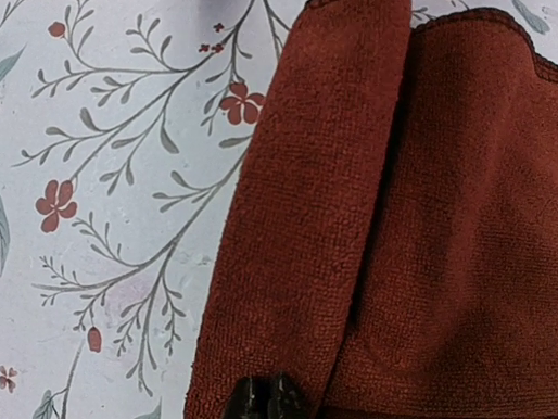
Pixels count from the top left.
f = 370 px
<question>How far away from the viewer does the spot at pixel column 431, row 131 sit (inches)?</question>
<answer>3.7 in</answer>
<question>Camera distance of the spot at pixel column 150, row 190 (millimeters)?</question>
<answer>113 mm</answer>
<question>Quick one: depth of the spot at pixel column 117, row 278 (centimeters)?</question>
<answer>10.8 cm</answer>
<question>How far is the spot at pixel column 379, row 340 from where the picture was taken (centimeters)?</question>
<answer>9.0 cm</answer>
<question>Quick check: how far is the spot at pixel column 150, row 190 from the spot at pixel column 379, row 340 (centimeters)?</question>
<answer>8.2 cm</answer>
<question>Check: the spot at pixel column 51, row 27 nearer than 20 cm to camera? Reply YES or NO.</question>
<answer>YES</answer>
